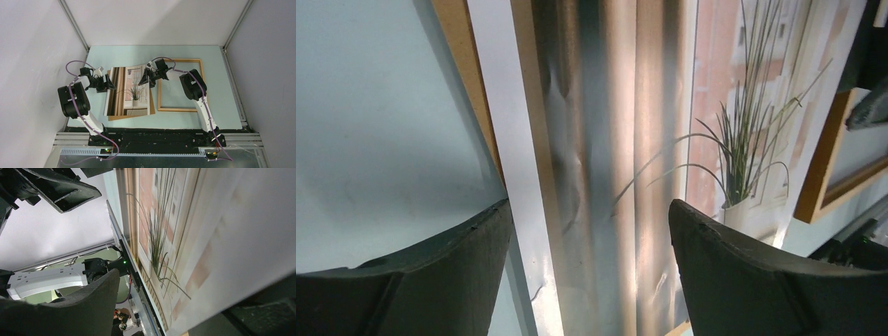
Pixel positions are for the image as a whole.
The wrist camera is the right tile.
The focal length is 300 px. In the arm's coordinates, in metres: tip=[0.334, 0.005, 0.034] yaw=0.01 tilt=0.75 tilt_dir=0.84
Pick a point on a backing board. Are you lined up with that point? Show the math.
Backing board: at (463, 56)
Where the gripper would land if it went straight down: (567, 189)
Offset right in the picture ≈ -0.046 m
Offset up in the picture ≈ 0.070 m
Picture right, in the arm's axes = (cos(yaw), sin(yaw)) = (cos(0.01), sin(0.01)) = (1.000, 0.010)
Picture up, in the arm's axes = (-sin(yaw), cos(yaw)) = (-0.010, 1.000)
Move = offset right * picture right + offset up * picture up = -0.046 * (1.000, 0.010) + 0.070 * (-0.010, 1.000) = (-0.047, 0.070) m
New position = tip + move = (0.334, 0.005) + (-0.047, 0.070) = (0.287, 0.075) m
Distance to move = sqrt((-0.047)^2 + 0.070^2) = 0.084 m
Lined up (within 0.02 m)? 0.084 >= 0.02, so no
